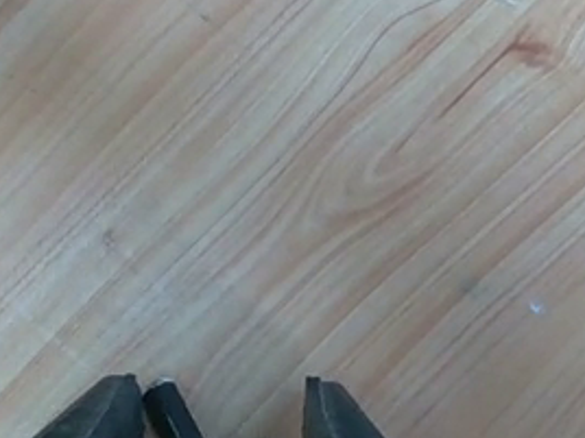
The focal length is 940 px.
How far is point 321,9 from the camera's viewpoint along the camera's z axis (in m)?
0.167

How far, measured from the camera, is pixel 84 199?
15.3 centimetres

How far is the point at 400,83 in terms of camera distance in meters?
0.168

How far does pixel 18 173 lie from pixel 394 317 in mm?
67

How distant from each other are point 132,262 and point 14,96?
0.033 metres

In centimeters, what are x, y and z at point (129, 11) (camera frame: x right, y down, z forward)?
(-2.8, -3.5, 16.0)

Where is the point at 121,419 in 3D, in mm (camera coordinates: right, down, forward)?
(-23, 27, 125)

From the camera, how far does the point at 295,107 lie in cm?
16.3

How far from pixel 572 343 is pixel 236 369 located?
61 mm

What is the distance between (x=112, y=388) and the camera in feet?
0.448

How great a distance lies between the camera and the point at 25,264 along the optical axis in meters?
0.150

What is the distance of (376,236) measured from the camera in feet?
0.536

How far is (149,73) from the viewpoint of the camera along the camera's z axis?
159 millimetres

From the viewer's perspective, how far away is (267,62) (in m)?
0.164

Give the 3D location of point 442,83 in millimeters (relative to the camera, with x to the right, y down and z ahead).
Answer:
(26, -24, 170)

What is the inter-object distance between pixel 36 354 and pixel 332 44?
0.073 metres

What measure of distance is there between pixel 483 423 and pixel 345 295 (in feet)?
0.109

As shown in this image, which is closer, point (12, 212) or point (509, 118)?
point (12, 212)

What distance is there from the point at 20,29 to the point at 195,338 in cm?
5.9
